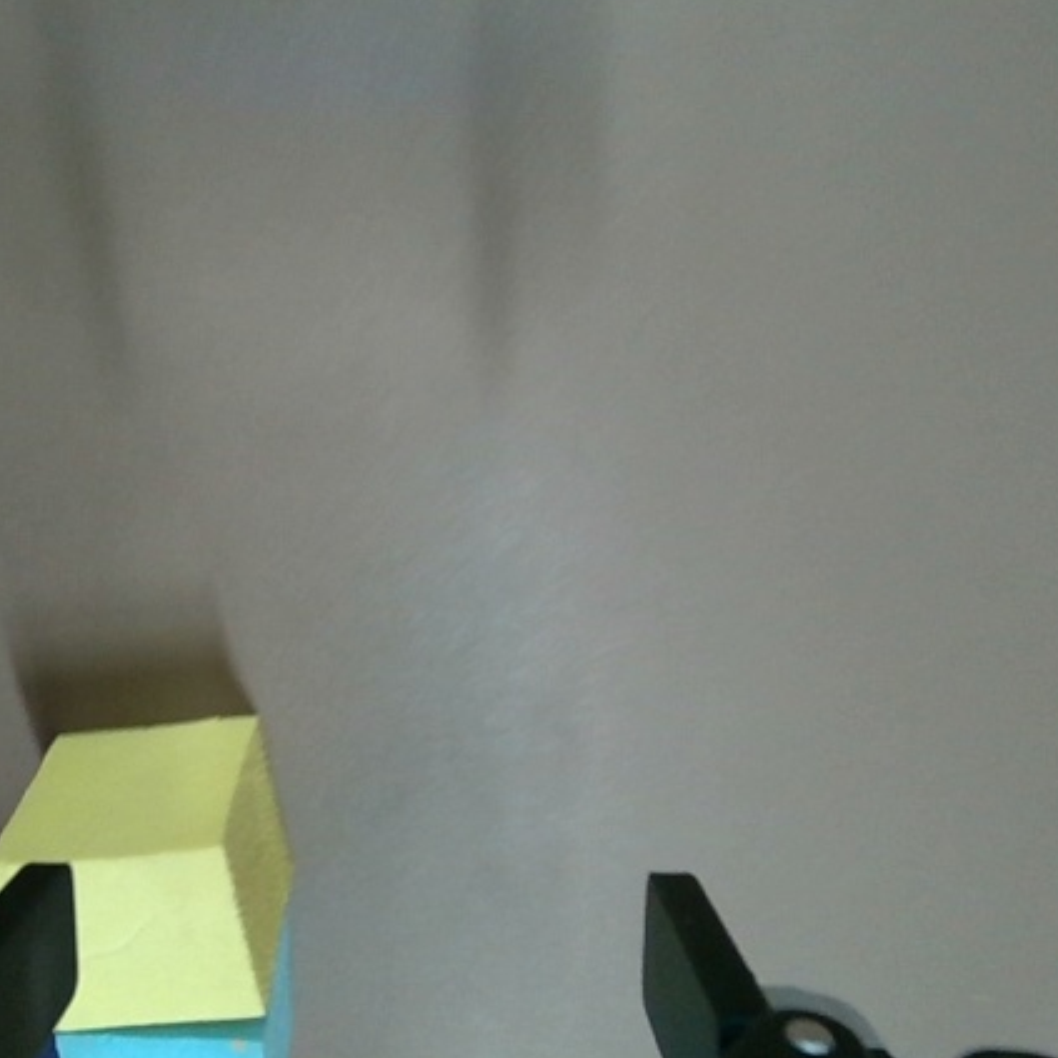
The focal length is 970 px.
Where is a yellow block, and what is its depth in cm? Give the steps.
Pixel: (161, 819)
Edge pixels: (123, 731), (153, 1025)
Size in pixels = sqrt((153 - 123)^2 + (1025 - 731)^2) = 296 px
Physical size ≈ 8.1 cm
Depth = focal length * physical size / size in pixels = 970 * 8.1 / 296 = 26.5 cm
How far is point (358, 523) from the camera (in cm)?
26.8
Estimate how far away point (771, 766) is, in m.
0.304
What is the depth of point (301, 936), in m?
0.330
